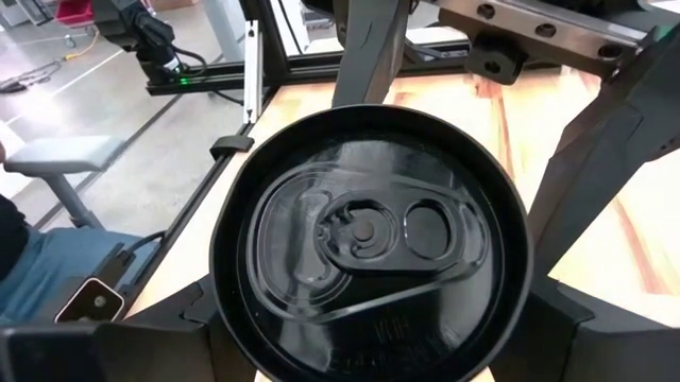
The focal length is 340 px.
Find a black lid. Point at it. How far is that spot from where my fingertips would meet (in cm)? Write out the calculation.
Where the fingertips would meet: pixel (370, 252), depth ≈ 10.9 cm
Black lid: pixel (369, 263), depth ≈ 5.7 cm
Ahead = object depth − fingertip depth = 5.7 − 10.9 = -5.2 cm
Right of the fingertips ≈ -0.5 cm
Down from the fingertips ≈ -0.7 cm
Distance = √(ahead² + right² + down²) = √((-5.2)² + (-0.5)² + (-0.7)²) = 5.3 cm
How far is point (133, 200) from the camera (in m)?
1.869
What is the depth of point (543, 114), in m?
0.393
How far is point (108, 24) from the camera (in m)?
0.562
